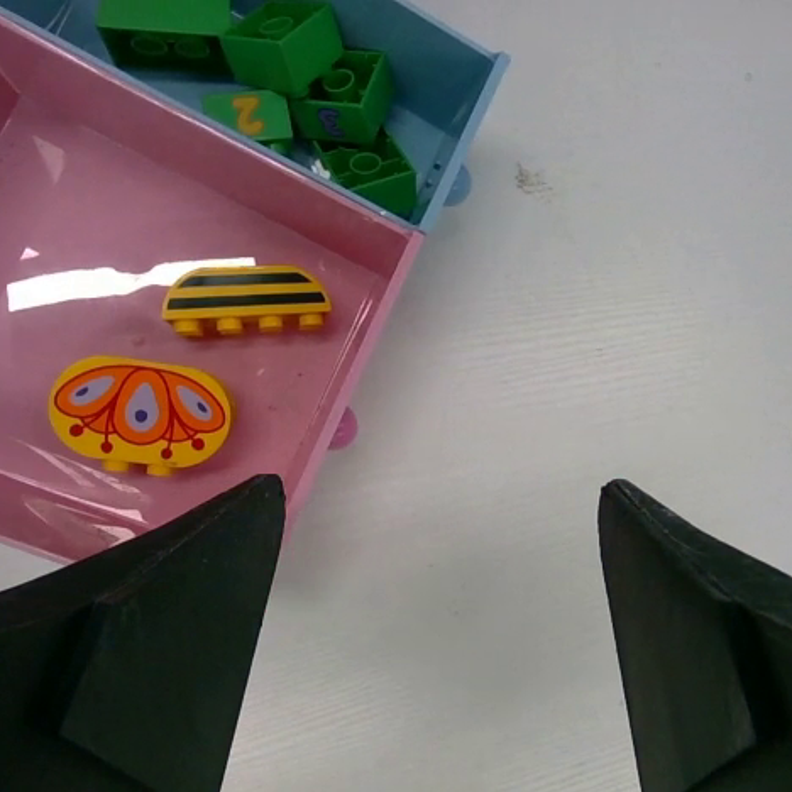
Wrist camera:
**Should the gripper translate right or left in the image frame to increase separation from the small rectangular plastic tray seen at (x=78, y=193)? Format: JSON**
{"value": "right"}

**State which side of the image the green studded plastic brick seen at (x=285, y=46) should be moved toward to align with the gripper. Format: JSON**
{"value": "right"}

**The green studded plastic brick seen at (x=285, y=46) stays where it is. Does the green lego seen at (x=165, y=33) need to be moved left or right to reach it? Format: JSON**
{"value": "right"}

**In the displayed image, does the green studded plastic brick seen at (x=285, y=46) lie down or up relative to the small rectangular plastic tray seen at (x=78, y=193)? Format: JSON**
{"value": "up"}

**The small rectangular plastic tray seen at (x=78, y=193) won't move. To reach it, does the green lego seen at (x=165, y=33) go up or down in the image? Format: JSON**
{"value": "down"}

